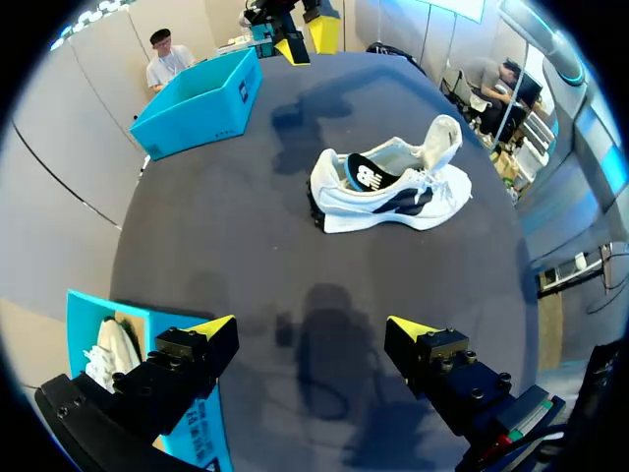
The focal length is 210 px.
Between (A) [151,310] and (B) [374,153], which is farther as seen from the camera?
(A) [151,310]

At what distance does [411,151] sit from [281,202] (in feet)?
0.733

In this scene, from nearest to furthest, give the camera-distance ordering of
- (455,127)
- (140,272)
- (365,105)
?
(455,127), (140,272), (365,105)

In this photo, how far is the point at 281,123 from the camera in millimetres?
436

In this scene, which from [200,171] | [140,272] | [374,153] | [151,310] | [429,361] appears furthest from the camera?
[200,171]

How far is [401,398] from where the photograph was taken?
0.712 feet

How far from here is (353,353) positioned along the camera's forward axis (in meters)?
0.252

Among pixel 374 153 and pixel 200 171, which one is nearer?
pixel 374 153

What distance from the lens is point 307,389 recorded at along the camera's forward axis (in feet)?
0.772

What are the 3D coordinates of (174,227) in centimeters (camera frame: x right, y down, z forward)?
(-27.5, -2.7, 34.8)

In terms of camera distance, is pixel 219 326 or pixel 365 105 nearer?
pixel 219 326

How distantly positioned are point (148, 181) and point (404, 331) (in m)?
0.619

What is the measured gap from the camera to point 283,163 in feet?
1.256

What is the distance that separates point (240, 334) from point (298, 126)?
437mm

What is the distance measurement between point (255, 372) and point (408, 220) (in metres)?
0.325

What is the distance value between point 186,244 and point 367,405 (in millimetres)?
400

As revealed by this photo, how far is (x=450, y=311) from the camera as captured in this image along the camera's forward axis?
0.258 m

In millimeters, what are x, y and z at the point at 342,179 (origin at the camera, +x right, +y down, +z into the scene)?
(38, -78, 254)

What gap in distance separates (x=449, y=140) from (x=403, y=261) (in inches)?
7.46

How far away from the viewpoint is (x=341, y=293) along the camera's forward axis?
0.285m

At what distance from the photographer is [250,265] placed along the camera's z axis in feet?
1.017

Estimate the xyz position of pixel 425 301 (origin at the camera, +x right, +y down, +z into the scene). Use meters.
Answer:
(0.168, 0.090, 0.270)

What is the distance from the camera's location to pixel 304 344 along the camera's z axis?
0.261m
